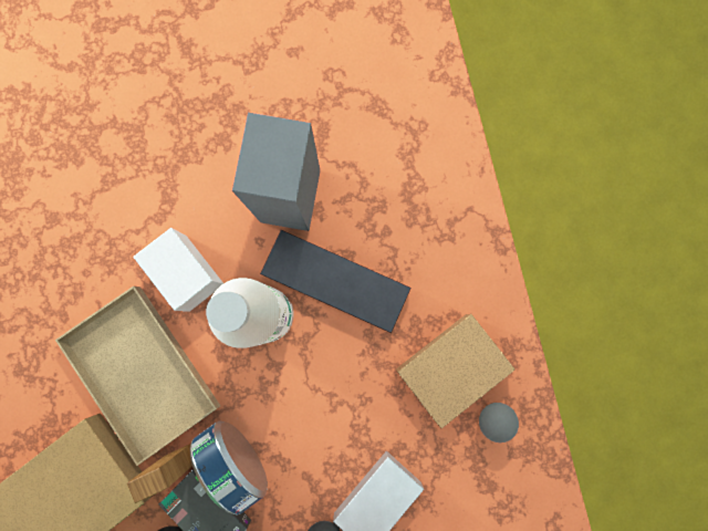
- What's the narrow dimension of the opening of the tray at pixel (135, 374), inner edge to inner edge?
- around 9.4 centimeters
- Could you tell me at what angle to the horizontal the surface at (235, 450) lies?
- around 90°
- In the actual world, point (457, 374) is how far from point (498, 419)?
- around 5.9 centimeters
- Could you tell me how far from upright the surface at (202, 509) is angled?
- around 90°
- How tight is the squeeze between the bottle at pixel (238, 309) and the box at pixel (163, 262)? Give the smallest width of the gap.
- around 2.8 centimeters
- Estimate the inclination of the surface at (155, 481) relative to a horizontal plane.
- around 0°
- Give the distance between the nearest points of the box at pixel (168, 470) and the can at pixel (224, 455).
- around 1.5 centimeters
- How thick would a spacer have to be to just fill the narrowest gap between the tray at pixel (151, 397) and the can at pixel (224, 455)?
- around 1.6 centimeters
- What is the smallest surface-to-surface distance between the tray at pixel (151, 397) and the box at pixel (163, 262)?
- around 2.6 centimeters
